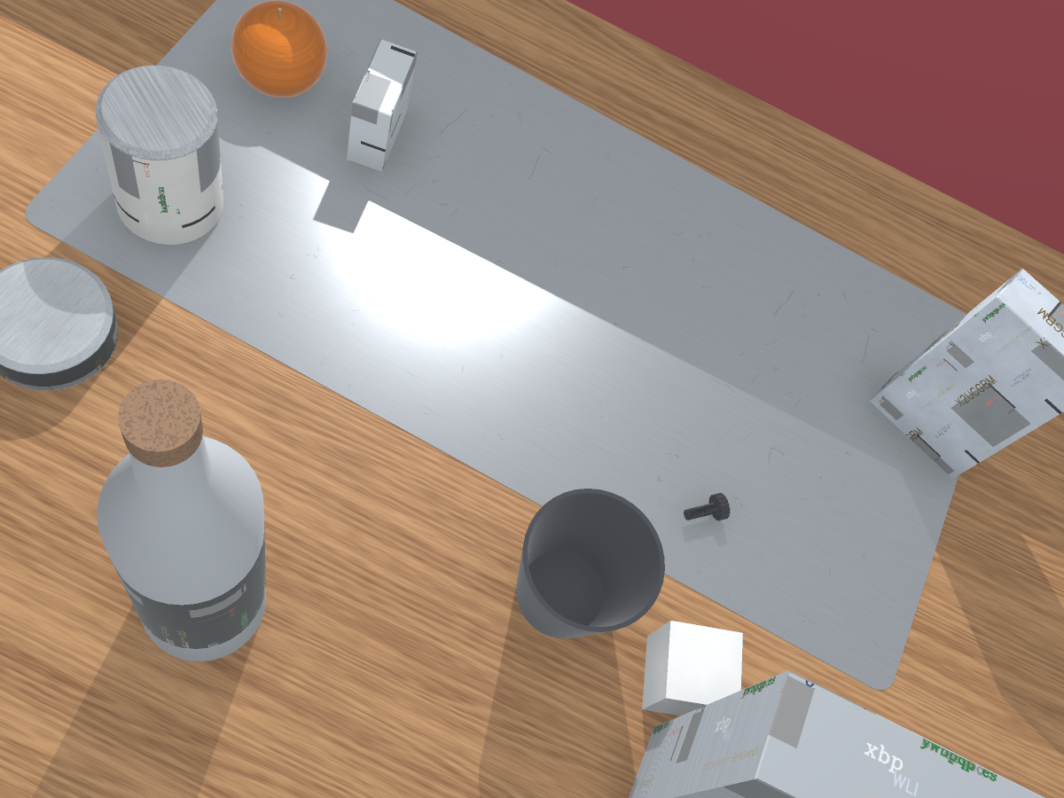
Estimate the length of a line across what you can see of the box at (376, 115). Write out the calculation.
True span ≈ 9.2 cm
Opposite edges: (357, 162), (404, 47)
Span in the image = sqrt((404 - 357)^2 + (162 - 47)^2) = 124 px
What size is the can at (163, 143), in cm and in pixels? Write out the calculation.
True span ≈ 12.3 cm
Opposite edges: (145, 66), (186, 242)
Span in the image = sqrt((186 - 145)^2 + (242 - 66)^2) = 181 px
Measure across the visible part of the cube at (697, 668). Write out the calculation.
True span ≈ 6.2 cm
Opposite edges: (646, 665), (740, 672)
Span in the image = sqrt((740 - 646)^2 + (672 - 665)^2) = 94 px
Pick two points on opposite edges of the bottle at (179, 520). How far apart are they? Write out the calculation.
True span ≈ 7.4 cm
Opposite edges: (97, 522), (263, 518)
Span in the image = sqrt((263 - 97)^2 + (522 - 518)^2) = 166 px
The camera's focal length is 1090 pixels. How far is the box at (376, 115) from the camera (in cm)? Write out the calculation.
Distance = focal length * true span / span in the image = 1090 * 9.2 / 124 = 80.9 cm
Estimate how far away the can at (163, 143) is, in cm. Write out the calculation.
Distance = focal length * true span / span in the image = 1090 * 12.3 / 181 = 74.1 cm
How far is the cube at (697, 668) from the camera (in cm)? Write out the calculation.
Distance = focal length * true span / span in the image = 1090 * 6.2 / 94 = 71.9 cm
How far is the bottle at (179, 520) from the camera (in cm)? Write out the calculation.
Distance = focal length * true span / span in the image = 1090 * 7.4 / 166 = 48.6 cm
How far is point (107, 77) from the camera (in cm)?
82.4
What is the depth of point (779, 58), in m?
1.16
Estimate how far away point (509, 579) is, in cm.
73.3
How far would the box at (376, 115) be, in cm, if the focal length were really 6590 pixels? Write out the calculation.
Distance = focal length * true span / span in the image = 6590 * 9.2 / 124 = 488.9 cm
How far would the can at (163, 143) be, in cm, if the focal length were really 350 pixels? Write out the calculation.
Distance = focal length * true span / span in the image = 350 * 12.3 / 181 = 23.8 cm
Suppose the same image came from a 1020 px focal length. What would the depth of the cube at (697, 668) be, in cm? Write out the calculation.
Distance = focal length * true span / span in the image = 1020 * 6.2 / 94 = 67.3 cm
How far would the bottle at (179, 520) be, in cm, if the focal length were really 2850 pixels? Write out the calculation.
Distance = focal length * true span / span in the image = 2850 * 7.4 / 166 = 127.0 cm
